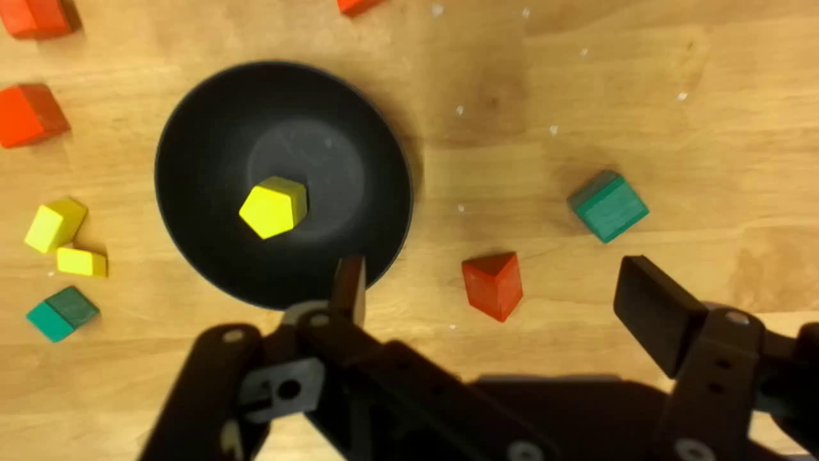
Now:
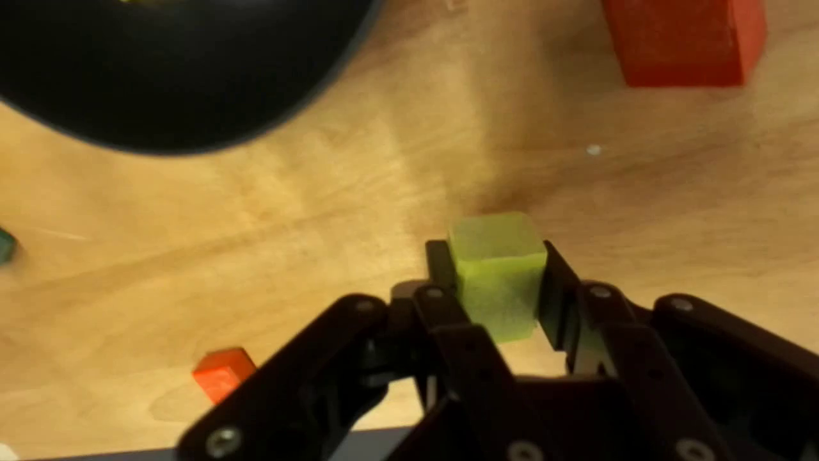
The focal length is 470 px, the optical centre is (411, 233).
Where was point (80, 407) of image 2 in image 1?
[77, 432]
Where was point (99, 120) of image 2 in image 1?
[234, 282]
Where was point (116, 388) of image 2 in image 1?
[117, 420]
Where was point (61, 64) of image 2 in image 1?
[218, 251]
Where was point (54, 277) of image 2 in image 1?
[114, 338]
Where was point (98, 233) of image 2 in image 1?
[163, 317]
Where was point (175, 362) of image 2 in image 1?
hidden
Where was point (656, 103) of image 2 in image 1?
[480, 312]
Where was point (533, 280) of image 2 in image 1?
moved
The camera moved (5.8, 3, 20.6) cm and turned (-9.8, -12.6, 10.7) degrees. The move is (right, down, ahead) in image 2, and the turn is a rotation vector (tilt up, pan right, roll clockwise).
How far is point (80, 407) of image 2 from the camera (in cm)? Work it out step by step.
Same point in image 1: (77, 432)
Lens distortion: small
Corrected for the turn = (77, 432) rotated by (9.8, 12.6, -10.7) degrees = (254, 367)
Disparity in x = 254 − 80 = 174 px
Pixels from centre = 254 − 411 = -157 px
Depth = (focal length × move right − pixels from centre × move ahead) / disparity = (470 × 5.8 − (-157) × 20.6) / 174 = (2726 − (-3234.2)) / 174 = 5960.2 / 174 = 34.3 cm
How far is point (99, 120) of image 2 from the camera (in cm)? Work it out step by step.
Same point in image 1: (234, 282)
Lens distortion: small
Corrected for the turn = (234, 282) rotated by (9.8, 12.6, -10.7) degrees = (349, 222)
Disparity in x = 349 − 99 = 250 px
Pixels from centre = 349 − 411 = -62 px
Depth = (focal length × move right − pixels from centre × move ahead) / disparity = (470 × 5.8 − (-62) × 20.6) / 250 = (2726 − (-1277.2)) / 250 = 4003.2 / 250 = 16.0 cm
